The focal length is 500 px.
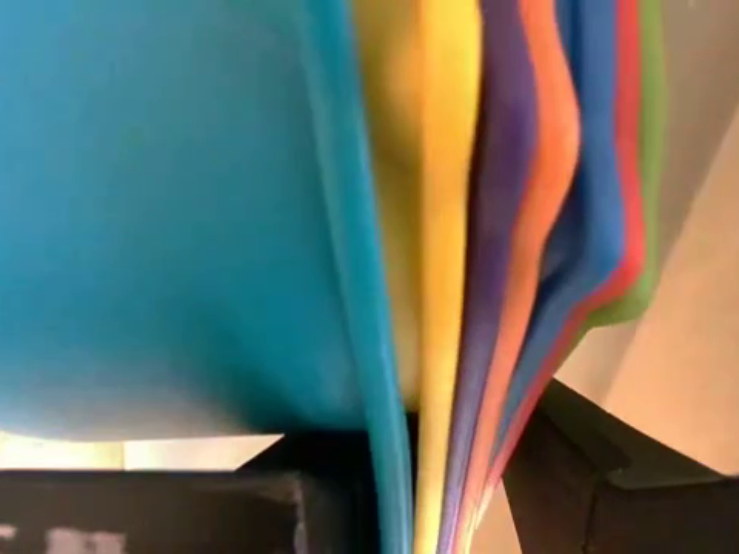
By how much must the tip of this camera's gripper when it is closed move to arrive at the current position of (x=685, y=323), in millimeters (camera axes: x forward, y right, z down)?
(53, 91, -5)

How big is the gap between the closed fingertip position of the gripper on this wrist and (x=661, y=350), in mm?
101

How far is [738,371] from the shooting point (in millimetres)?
167

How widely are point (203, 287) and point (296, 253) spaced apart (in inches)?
0.54

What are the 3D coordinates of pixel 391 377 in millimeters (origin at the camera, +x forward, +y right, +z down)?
(66, 3, 13)

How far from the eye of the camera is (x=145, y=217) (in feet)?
0.209

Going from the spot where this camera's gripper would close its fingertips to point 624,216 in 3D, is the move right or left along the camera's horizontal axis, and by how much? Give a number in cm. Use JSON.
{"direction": "right", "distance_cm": 1.9}

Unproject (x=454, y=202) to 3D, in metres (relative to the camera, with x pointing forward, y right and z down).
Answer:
(0.059, 0.010, -0.009)

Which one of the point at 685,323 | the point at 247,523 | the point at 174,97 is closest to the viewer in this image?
the point at 247,523

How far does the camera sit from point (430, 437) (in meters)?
0.069

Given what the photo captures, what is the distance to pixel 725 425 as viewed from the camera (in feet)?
0.566

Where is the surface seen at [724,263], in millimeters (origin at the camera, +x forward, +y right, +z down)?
(156, 116, -4)

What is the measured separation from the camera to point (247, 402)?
0.075 metres

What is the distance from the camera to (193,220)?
0.063 m

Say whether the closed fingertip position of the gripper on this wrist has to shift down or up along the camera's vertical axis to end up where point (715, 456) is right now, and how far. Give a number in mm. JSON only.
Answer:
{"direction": "down", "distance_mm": 46}

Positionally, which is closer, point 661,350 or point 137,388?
point 137,388

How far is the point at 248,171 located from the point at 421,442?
1.68 inches

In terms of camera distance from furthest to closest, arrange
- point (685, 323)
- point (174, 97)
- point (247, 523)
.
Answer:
1. point (685, 323)
2. point (174, 97)
3. point (247, 523)

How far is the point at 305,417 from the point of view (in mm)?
74

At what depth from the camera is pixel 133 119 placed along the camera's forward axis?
6.0 centimetres

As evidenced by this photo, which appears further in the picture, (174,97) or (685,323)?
(685,323)

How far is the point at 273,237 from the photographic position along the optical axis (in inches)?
2.47

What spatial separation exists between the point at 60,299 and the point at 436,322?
0.051m

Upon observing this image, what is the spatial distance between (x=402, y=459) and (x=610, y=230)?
0.042 meters

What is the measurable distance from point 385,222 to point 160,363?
3.9 centimetres
